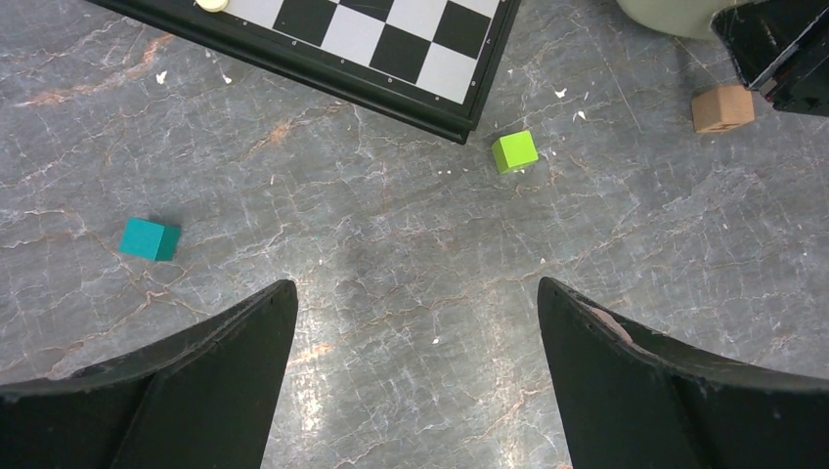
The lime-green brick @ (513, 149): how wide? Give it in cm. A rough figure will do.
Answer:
about 3cm
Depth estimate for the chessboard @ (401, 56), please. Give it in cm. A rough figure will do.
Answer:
about 30cm
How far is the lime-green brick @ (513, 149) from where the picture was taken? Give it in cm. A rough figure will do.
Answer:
about 32cm
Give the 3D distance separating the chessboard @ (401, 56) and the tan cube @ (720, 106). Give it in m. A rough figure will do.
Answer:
about 0.26m
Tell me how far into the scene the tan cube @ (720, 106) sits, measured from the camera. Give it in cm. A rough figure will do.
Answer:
about 34cm
